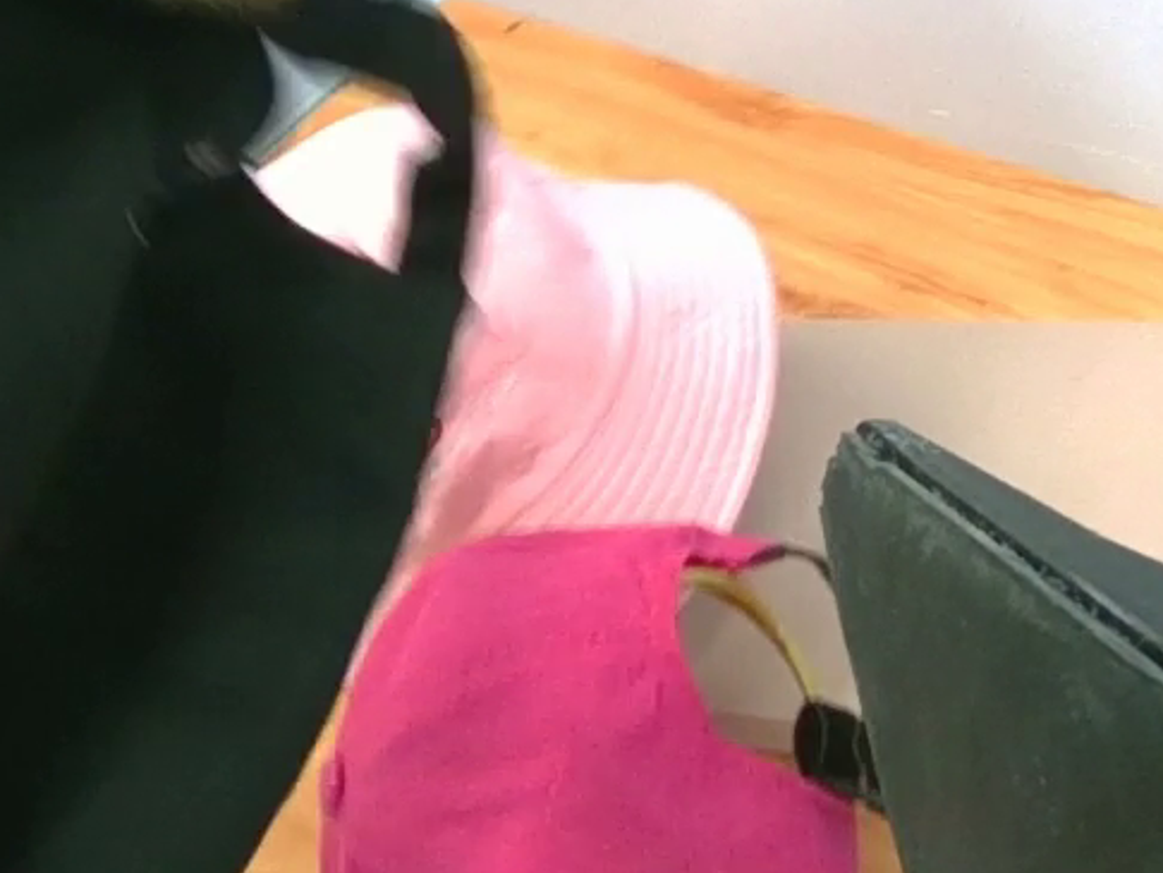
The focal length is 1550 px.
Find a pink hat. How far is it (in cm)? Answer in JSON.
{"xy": [587, 867], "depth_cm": 38.6}
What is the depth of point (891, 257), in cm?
79.6
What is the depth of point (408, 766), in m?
0.41
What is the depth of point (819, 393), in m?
0.74
